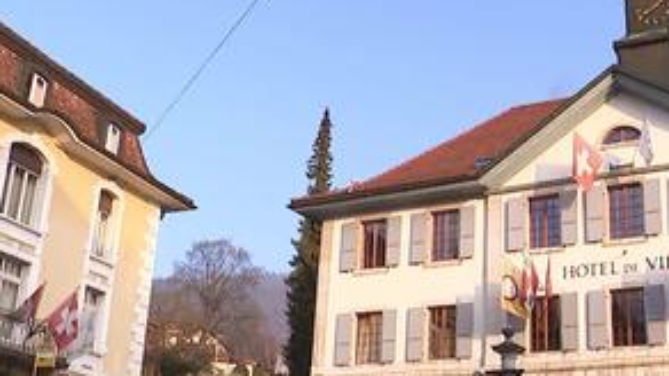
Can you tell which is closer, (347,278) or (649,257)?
(649,257)

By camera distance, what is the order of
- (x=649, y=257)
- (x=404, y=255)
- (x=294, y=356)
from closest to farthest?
1. (x=649, y=257)
2. (x=404, y=255)
3. (x=294, y=356)

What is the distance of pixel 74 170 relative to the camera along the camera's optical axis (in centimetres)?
3333

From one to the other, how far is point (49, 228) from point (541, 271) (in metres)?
16.3

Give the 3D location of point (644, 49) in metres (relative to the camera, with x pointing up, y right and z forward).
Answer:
(4.98, 11.05, 31.81)

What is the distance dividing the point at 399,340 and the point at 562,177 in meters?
7.71

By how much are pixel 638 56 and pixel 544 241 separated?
26.3ft

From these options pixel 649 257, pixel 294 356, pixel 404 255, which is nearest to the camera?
pixel 649 257

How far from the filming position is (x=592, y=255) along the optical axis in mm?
28086

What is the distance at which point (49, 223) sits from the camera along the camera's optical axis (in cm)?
3194

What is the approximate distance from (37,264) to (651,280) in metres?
19.5

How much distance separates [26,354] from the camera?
2892cm

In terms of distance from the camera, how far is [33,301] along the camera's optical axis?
28.6 meters

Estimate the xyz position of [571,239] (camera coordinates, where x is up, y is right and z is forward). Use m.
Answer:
(-1.64, 7.62, 28.69)

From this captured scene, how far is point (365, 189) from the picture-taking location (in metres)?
32.7

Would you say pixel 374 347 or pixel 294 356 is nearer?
pixel 374 347

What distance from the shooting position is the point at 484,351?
28.6 meters

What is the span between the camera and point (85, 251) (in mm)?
33262

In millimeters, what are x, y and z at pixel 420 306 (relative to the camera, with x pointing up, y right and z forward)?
(-3976, 2903, 30579)

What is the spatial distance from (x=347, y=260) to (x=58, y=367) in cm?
1002

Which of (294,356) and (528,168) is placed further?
(294,356)

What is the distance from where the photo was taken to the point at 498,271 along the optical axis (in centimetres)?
2961

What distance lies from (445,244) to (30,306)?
13.1 m
